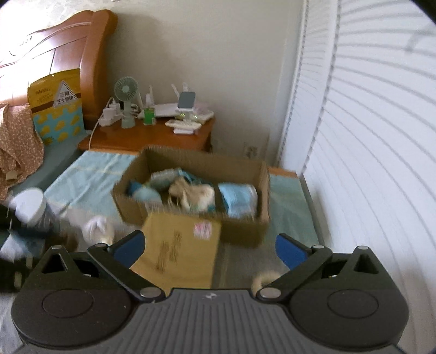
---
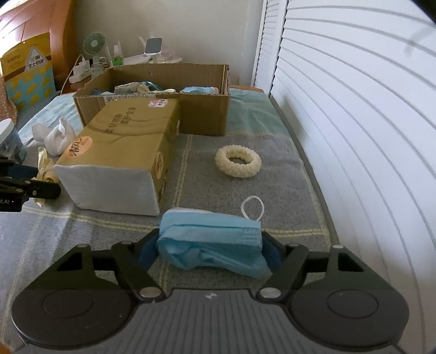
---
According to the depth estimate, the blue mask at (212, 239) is 0.107m from the camera.
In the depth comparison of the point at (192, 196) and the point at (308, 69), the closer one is the point at (192, 196).
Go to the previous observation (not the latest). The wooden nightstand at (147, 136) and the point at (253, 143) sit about 0.525m from each other.
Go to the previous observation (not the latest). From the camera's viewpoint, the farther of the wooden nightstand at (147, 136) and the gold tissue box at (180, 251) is the wooden nightstand.
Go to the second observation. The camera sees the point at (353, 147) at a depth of 0.165m.
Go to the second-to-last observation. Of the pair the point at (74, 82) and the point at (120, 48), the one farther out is the point at (120, 48).
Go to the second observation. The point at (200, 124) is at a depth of 0.255m.
